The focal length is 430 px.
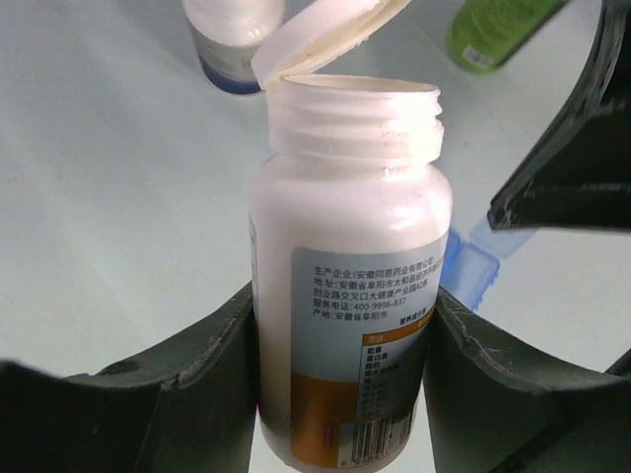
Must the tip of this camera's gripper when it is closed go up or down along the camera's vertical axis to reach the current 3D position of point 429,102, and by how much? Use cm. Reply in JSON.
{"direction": "up", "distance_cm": 4.7}

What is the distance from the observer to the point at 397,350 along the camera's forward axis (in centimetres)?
9.8

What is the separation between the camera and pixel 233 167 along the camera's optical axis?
0.879ft

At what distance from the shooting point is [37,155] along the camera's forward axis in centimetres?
25.7

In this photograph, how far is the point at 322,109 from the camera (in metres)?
0.08

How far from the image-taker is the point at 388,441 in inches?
4.39

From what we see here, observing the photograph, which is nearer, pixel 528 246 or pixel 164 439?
pixel 164 439

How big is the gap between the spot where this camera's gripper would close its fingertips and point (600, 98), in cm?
12.9

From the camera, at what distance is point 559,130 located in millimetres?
185

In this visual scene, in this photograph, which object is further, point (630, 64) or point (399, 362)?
point (630, 64)

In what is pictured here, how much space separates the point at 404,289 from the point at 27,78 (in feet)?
0.90

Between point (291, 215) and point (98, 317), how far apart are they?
20.4 centimetres

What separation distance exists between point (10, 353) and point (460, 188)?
0.928ft

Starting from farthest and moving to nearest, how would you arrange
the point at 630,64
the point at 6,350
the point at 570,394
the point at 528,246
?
the point at 528,246, the point at 6,350, the point at 630,64, the point at 570,394

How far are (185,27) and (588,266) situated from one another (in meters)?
0.32

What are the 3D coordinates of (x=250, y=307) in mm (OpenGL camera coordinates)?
(-17, -20, -118)

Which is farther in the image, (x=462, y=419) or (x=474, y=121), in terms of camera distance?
(x=474, y=121)

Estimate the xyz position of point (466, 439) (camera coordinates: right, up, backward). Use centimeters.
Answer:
(3.3, -4.4, -9.0)

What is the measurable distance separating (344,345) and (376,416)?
0.080ft

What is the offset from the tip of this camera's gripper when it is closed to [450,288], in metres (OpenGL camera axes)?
(0.077, -0.015, -0.123)

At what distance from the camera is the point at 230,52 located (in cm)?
22.2

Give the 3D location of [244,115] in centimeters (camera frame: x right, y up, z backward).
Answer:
(-4.4, 7.6, -27.3)

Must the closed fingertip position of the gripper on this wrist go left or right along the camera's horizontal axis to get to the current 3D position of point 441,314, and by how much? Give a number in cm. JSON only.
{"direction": "right", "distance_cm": 2.2}

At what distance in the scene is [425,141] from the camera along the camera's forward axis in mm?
87

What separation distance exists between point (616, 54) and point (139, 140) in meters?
0.25

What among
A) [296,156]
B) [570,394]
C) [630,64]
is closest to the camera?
[570,394]

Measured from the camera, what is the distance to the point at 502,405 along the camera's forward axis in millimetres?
68
